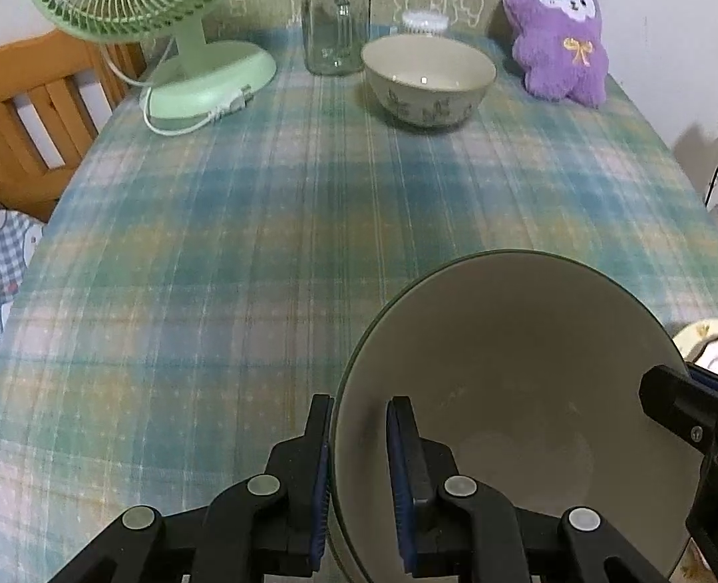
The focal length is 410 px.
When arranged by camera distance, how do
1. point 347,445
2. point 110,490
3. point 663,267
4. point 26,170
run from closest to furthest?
point 347,445, point 110,490, point 663,267, point 26,170

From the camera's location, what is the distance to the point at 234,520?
6.5 centimetres

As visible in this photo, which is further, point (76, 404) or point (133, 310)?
point (133, 310)

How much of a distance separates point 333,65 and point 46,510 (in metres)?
0.50

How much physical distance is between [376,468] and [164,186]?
1.052ft

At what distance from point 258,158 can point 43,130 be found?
563 millimetres

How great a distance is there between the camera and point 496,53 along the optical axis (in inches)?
18.90

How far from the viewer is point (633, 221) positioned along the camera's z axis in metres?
0.32

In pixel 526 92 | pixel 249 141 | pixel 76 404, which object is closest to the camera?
pixel 76 404

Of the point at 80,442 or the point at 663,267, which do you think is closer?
the point at 80,442

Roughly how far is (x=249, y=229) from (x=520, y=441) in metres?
0.24

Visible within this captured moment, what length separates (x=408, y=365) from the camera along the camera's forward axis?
0.412 feet

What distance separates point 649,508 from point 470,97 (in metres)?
0.32

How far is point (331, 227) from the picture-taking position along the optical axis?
11.93 inches

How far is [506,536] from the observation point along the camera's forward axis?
6.1 cm

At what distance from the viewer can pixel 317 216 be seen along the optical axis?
1.011 ft

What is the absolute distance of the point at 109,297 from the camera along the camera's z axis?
266 mm

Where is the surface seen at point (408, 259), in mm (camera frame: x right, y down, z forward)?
(35, -22, 288)

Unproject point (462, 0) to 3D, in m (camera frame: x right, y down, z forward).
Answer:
(0.144, -0.406, 0.453)

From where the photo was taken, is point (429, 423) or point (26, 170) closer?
point (429, 423)

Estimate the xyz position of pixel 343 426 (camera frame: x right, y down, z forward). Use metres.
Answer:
(-0.004, 0.034, 0.100)

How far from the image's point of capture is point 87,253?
28.9 cm

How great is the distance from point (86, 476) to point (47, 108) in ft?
2.11
